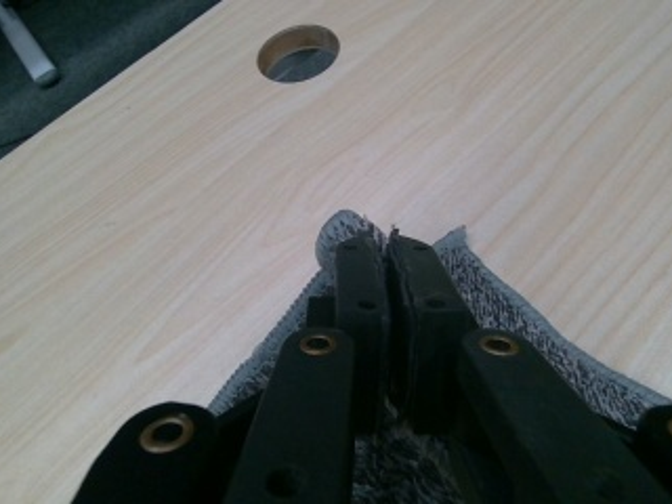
Does the camera see the spot at column 309, row 70 from a shorter distance than the spot at column 473, row 112? Reply YES or NO. Answer: NO
Is the spot at column 448, row 169 in front of the spot at column 484, row 397, as seen from the camera? Reply YES or NO. Answer: NO
Find the distance between the spot at column 278, row 76 and the camera. Answer: The camera is 272mm from the spot at column 278, row 76.
From where this photo was taken, how far away is the spot at column 460, row 385? Answer: I'd say 74mm.
what is distance between the spot at column 309, row 70 and the spot at column 467, row 229 Answer: approx 144mm
From the camera, how far is the spot at column 467, row 229? Answer: 197mm.
Length of the straight line joining the spot at column 473, row 112 and the spot at column 460, row 385? Answer: Around 184mm, point to point.
how far the spot at column 278, row 76 from the spot at column 448, row 169 Answer: Looks like 124mm.
